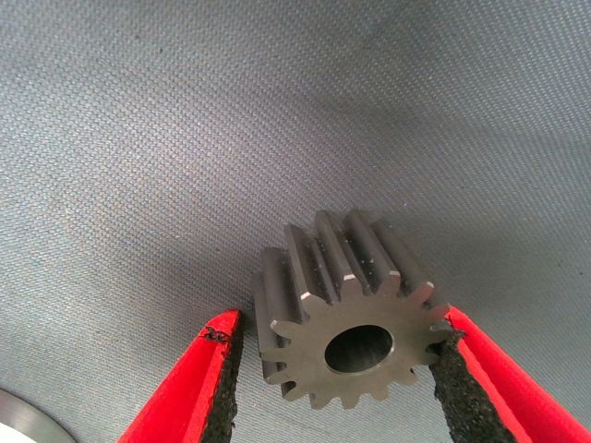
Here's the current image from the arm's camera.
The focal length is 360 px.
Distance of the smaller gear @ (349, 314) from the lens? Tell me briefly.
Close to 2.8 inches.
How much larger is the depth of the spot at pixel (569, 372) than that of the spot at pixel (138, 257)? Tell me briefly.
About 2.2 inches.
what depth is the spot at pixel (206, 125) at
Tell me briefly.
Approximately 3.0 inches.
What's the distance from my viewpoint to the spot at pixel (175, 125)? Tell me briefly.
Approximately 3.0 inches.
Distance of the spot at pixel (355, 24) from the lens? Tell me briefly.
The depth is 2.8 inches.
